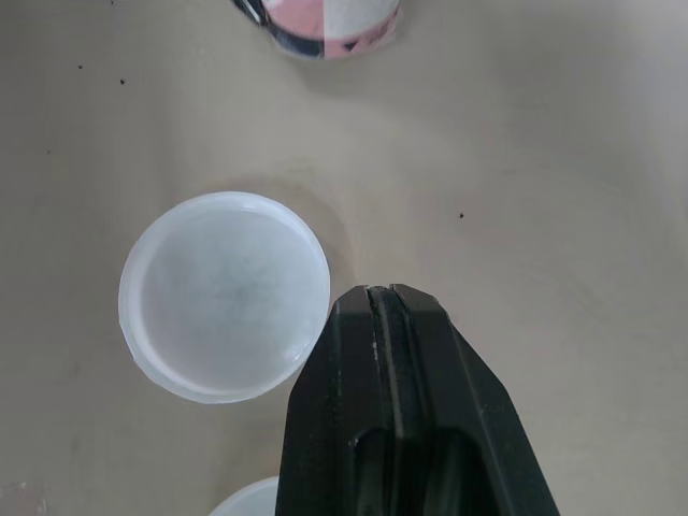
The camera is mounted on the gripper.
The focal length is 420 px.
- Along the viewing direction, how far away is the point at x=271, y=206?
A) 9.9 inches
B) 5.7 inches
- B
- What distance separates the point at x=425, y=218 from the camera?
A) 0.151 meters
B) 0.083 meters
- A
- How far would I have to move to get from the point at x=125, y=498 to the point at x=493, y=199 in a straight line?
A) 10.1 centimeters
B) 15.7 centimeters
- B
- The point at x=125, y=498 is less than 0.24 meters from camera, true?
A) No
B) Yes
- B
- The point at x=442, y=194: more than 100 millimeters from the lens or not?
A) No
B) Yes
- B
